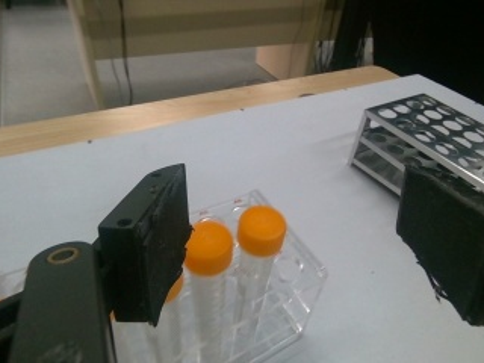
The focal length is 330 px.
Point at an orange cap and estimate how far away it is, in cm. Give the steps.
Pixel: (263, 224)
Edge pixels: (261, 206), (261, 256)
Size in the image = 256 - 206 = 50 px
True size ≈ 2.1 cm
Depth = focal length · true size / size in the image = 330 · 2.1 / 50 = 13.9 cm
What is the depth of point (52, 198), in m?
0.301
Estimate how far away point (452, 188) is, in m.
0.082
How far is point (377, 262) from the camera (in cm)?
28.4
